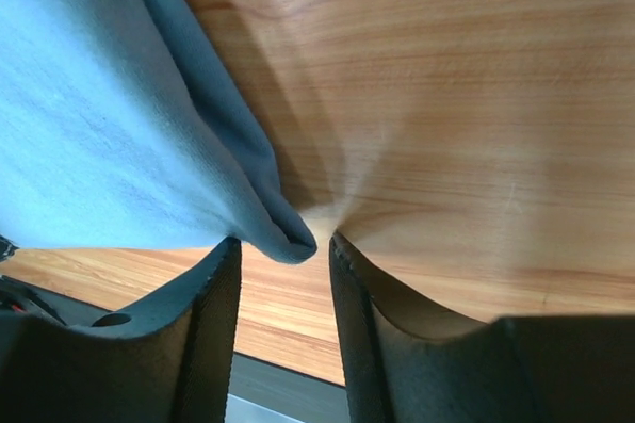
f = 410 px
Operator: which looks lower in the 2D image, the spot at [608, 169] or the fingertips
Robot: the fingertips
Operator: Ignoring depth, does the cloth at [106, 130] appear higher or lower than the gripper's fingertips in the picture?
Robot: higher
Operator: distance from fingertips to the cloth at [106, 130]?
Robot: 71 mm
